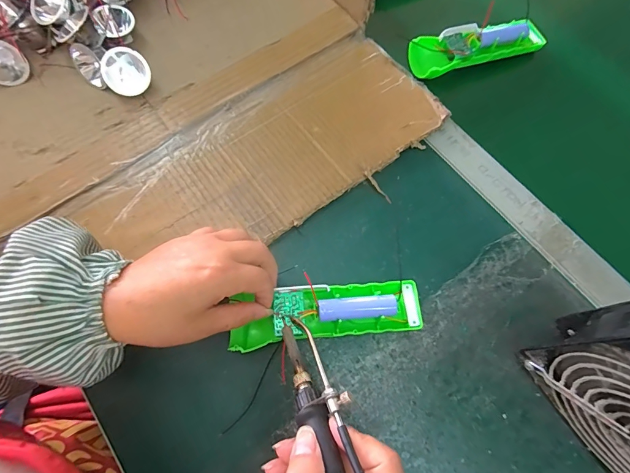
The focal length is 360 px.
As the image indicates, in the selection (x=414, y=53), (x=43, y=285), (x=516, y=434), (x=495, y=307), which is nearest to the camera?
(x=43, y=285)

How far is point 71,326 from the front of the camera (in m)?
0.21

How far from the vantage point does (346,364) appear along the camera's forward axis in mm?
307

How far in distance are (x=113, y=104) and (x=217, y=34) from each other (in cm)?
14.3

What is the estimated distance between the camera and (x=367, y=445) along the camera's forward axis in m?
0.20

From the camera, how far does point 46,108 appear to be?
380 mm

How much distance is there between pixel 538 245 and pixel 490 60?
9.00 inches

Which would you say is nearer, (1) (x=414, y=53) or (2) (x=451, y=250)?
(2) (x=451, y=250)

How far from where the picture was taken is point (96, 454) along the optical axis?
12.77 inches

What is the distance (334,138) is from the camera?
0.38 metres

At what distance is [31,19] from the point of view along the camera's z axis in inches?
15.17

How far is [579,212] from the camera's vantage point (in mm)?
526

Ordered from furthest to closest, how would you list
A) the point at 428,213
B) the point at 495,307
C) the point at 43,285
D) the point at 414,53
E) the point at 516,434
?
1. the point at 414,53
2. the point at 428,213
3. the point at 495,307
4. the point at 516,434
5. the point at 43,285

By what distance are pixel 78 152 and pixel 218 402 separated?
0.28 metres

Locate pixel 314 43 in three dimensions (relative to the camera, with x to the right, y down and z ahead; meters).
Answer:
(-0.001, -0.223, 0.416)

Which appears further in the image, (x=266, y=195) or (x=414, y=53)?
(x=414, y=53)

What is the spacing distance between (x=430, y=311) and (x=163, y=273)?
22.4cm

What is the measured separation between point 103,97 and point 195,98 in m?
0.10

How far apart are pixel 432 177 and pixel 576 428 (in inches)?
9.62

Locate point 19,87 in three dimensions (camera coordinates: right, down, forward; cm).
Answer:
(-31.9, -16.1, 38.9)

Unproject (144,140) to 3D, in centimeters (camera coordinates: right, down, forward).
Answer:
(-17.4, -9.8, 36.6)

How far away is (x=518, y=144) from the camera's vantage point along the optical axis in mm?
559
